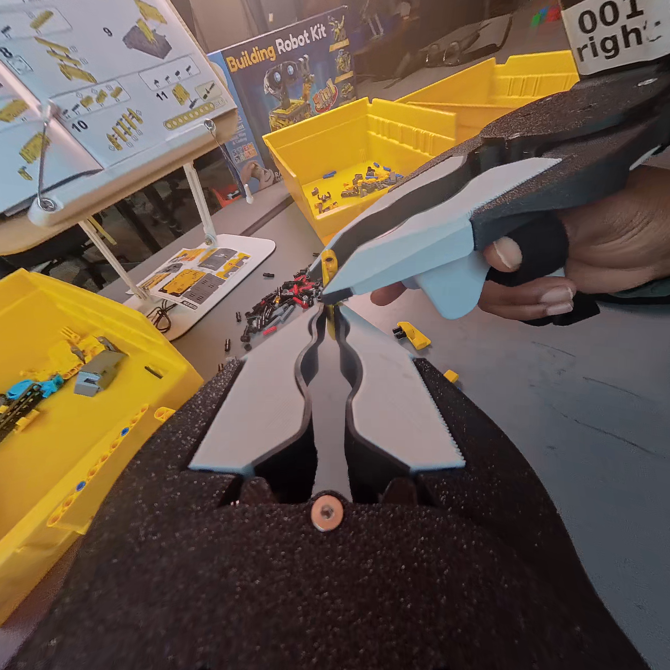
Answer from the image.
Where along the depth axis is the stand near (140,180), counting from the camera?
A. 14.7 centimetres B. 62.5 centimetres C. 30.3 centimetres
C
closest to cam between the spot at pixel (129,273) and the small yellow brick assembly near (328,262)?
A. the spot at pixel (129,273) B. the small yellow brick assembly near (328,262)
B
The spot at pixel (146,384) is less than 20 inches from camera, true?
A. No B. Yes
B
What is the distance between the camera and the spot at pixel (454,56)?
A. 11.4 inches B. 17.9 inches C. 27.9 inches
C
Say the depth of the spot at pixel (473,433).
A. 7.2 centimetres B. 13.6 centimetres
A
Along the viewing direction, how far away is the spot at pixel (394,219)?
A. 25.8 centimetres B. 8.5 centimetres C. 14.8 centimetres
C
